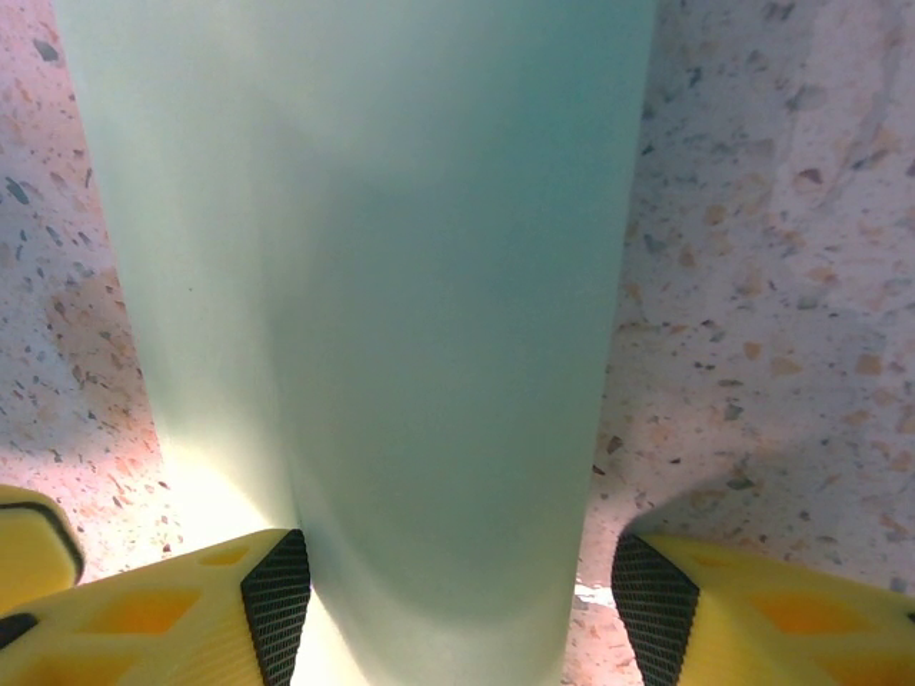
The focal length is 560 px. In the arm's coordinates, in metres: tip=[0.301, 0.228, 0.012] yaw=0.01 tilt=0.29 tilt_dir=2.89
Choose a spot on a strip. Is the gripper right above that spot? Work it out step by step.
Strip: at (372, 286)
Going straight down, the gripper lands at: (472, 544)
Gap right in the picture ~ -0.016 m
Gap up in the picture ~ 0.045 m
Picture right, in the arm's axes = (cos(yaw), sin(yaw)) = (cos(0.01), sin(0.01)) = (1.000, 0.010)
Picture up, in the arm's axes = (-sin(yaw), cos(yaw)) = (-0.010, 1.000)
Move = gap right * picture right + gap up * picture up = -0.016 * (1.000, 0.010) + 0.045 * (-0.010, 1.000) = (-0.016, 0.045) m
Target = tip + move = (0.301, 0.228) + (-0.016, 0.045) = (0.285, 0.273) m
Length of the move = sqrt((-0.016)**2 + 0.045**2) = 0.048 m
Lined up (within 0.02 m)? 0.048 >= 0.02, so no
